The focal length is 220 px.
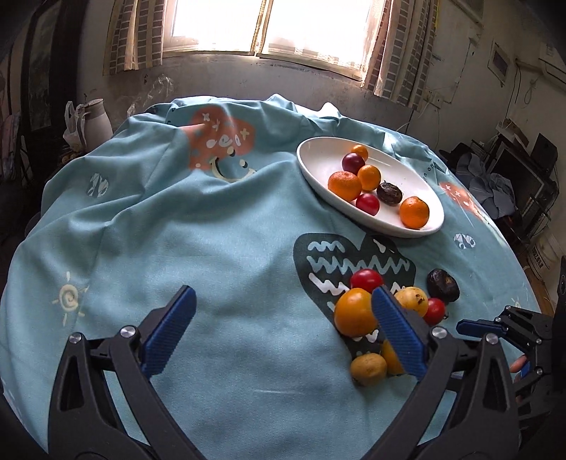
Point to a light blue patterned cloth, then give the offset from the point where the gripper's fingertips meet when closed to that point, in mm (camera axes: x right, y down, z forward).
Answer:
(212, 230), offset (-69, -29, 78)

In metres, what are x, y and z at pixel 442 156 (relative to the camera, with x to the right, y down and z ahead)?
(1.005, -0.426, 1.050)

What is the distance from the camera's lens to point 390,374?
134 mm

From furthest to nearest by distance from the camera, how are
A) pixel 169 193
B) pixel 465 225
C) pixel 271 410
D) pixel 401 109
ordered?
pixel 401 109 > pixel 465 225 > pixel 169 193 > pixel 271 410

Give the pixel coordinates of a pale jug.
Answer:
[96, 120]

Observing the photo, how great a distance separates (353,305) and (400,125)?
1276mm

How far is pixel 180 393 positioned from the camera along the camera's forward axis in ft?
0.333

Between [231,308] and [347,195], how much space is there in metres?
0.185

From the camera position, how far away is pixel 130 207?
0.181 metres

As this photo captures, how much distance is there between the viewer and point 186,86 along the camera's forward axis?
85.5 cm

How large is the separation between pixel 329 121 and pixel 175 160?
31.5 centimetres

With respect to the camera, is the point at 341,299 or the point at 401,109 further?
the point at 401,109

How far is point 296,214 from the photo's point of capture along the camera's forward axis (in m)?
0.254

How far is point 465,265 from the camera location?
0.772 ft

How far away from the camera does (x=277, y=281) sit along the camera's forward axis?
181 millimetres

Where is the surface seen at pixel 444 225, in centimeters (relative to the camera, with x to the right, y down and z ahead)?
(28.2, 0.2, 30.3)

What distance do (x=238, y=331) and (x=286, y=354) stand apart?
39mm

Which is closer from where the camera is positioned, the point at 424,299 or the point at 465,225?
the point at 424,299

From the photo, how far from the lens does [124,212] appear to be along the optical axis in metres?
0.176
